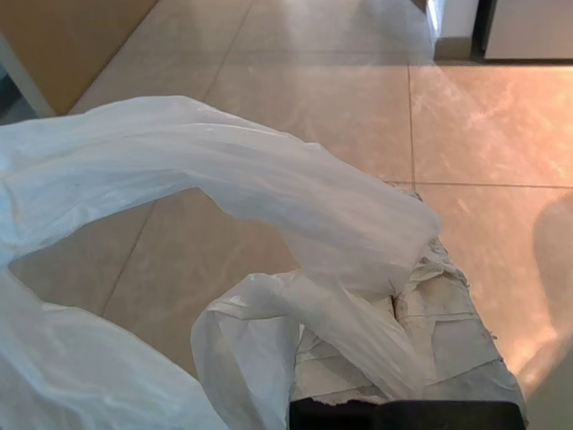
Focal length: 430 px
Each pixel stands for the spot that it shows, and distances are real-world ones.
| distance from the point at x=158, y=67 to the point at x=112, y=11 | 0.9 feet |
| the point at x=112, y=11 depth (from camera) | 5.2 feet |
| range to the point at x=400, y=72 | 4.4 feet |
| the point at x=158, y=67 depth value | 5.0 feet |
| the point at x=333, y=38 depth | 5.0 feet |
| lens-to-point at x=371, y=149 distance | 3.6 feet |
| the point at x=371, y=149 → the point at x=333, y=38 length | 2.0 feet |
